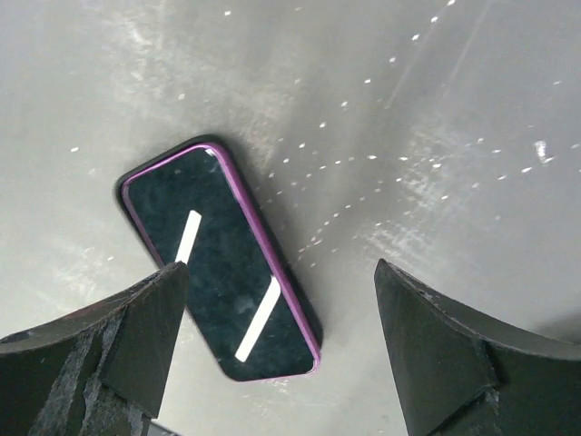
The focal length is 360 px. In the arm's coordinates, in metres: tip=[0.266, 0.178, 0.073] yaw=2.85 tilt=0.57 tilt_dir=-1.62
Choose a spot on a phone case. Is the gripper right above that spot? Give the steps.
Phone case: pixel (211, 143)
Spot straight below the gripper: (299, 222)
Offset right in the picture: about -0.044 m
Offset up in the picture: about 0.046 m
Picture right, in the arm's axes = (cos(yaw), sin(yaw)) = (cos(2.85), sin(2.85)) = (-0.958, 0.287)
Picture up, in the arm's axes = (-sin(yaw), cos(yaw)) = (-0.287, -0.958)
Move = offset right * picture right + offset up * picture up = -0.044 * (-0.958, 0.287) + 0.046 * (-0.287, -0.958) = (0.029, -0.057) m
Target = tip + move = (0.266, 0.178) + (0.029, -0.057) = (0.295, 0.121) m
Distance to move = sqrt(0.029^2 + (-0.057)^2) = 0.064 m
Lined up (within 0.02 m)? 0.064 >= 0.02, so no
